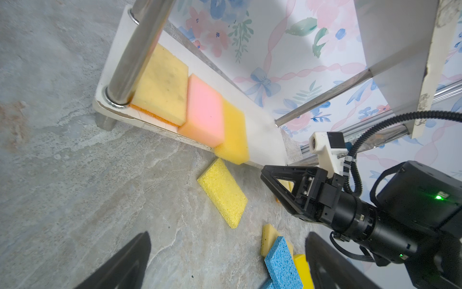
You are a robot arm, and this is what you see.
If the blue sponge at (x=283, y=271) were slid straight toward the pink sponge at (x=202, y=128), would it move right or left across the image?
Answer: left
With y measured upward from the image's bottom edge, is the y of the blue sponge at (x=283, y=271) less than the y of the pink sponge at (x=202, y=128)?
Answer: yes
